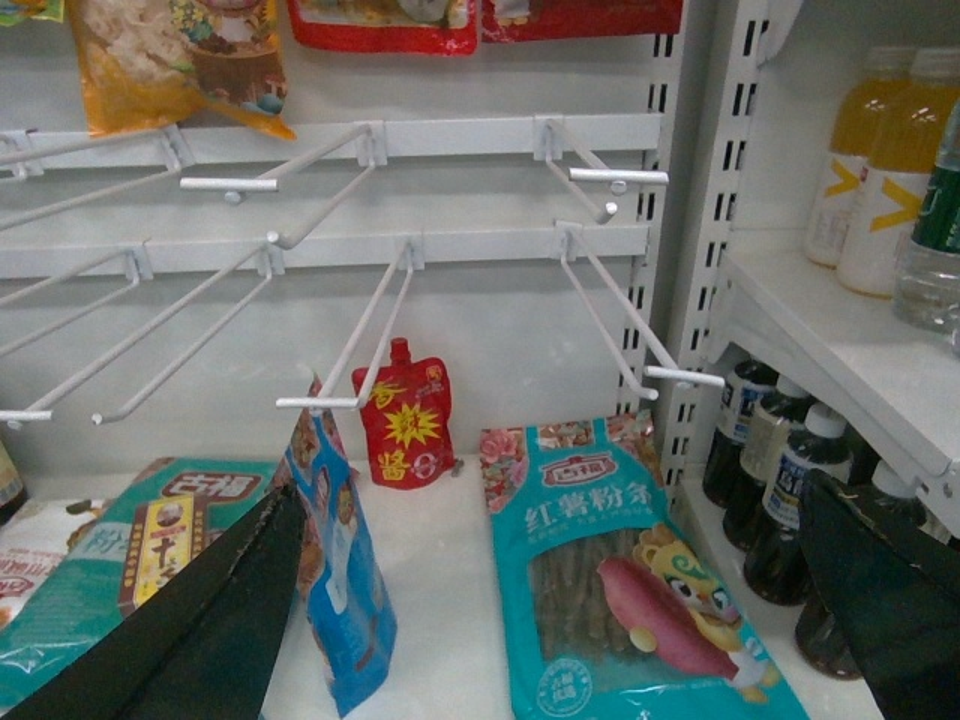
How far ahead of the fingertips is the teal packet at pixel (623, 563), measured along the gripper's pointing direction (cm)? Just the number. 28.1
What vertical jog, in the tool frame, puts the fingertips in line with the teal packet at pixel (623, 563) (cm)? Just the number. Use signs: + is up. -32.5
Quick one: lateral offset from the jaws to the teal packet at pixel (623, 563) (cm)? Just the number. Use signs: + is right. 10.3
